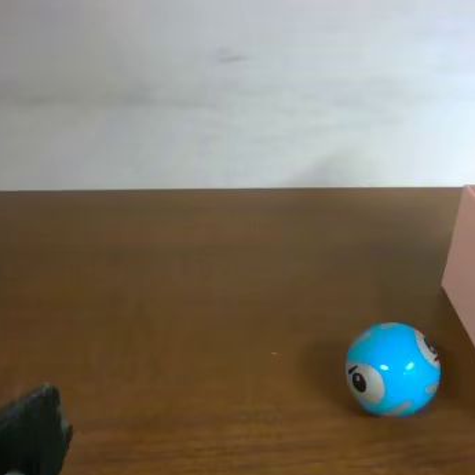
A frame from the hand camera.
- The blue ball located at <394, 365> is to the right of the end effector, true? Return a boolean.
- True
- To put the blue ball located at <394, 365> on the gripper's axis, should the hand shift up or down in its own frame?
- It's down in the gripper's frame.
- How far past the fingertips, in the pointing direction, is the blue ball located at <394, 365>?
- The blue ball located at <394, 365>: 0.137 m.
